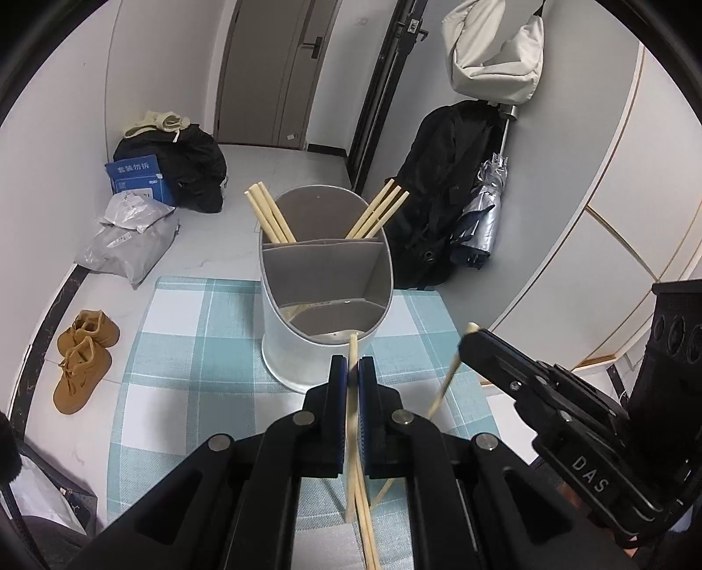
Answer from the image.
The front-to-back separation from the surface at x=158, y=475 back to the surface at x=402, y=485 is 0.06 m.
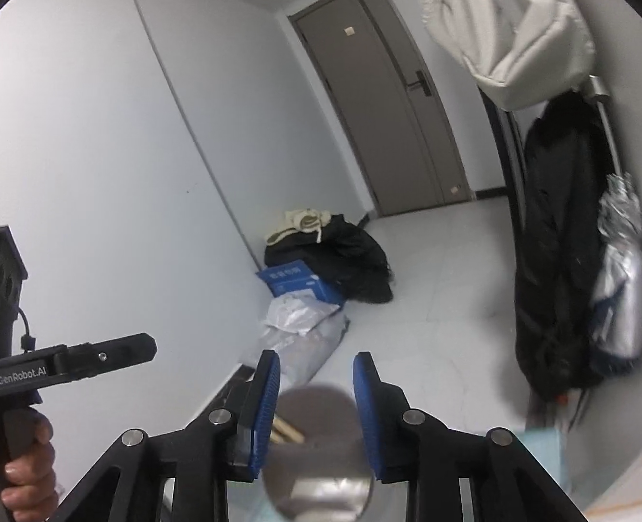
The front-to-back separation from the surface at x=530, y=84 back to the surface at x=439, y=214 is 1.93 m.
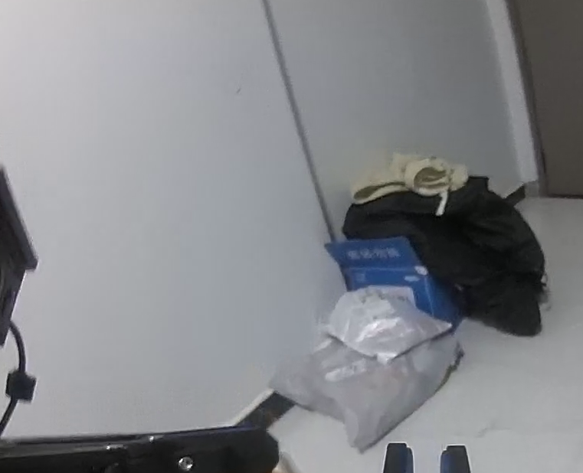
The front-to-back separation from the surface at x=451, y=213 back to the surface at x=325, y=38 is 0.19 m.
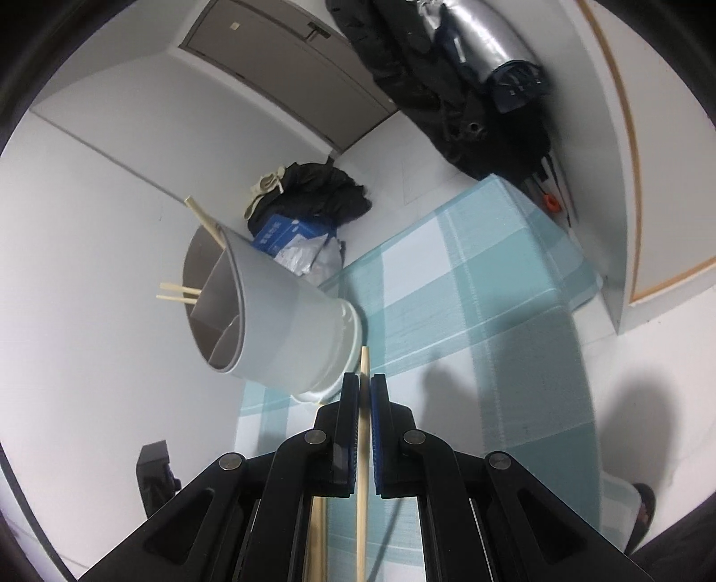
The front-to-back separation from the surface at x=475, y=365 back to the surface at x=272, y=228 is 1.08 m.
